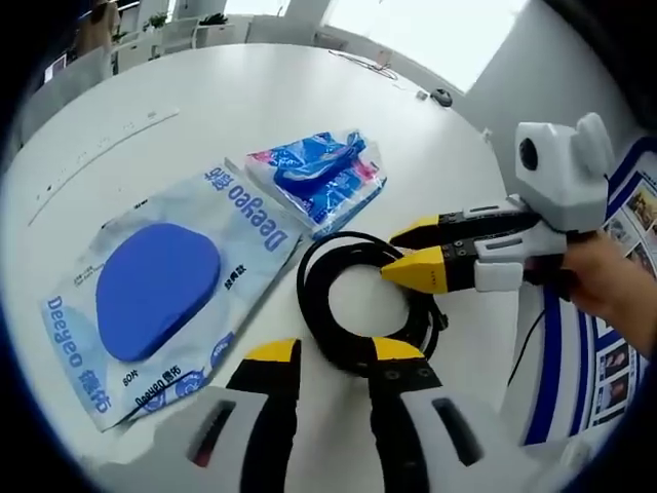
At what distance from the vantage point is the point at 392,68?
1.508m

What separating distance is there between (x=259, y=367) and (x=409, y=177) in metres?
0.296

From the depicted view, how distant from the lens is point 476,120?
4.551ft

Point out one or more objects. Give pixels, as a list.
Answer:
- coiled black cable [358,308]

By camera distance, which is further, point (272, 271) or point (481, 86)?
point (481, 86)

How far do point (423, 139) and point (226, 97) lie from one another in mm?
410

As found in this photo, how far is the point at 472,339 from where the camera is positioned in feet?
0.592

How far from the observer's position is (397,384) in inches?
2.67

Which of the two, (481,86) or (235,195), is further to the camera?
(481,86)

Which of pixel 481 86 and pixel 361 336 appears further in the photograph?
pixel 481 86

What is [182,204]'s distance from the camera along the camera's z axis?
128 millimetres

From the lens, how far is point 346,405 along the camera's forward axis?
0.116 m

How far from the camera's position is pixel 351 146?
0.712 ft

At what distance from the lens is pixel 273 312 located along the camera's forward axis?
0.445ft

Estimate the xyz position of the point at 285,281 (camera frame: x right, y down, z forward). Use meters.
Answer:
(-0.035, 0.026, 0.150)

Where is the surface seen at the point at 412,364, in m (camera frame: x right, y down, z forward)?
(0.034, 0.052, 0.080)

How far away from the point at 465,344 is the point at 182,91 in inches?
21.70

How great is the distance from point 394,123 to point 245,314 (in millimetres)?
456
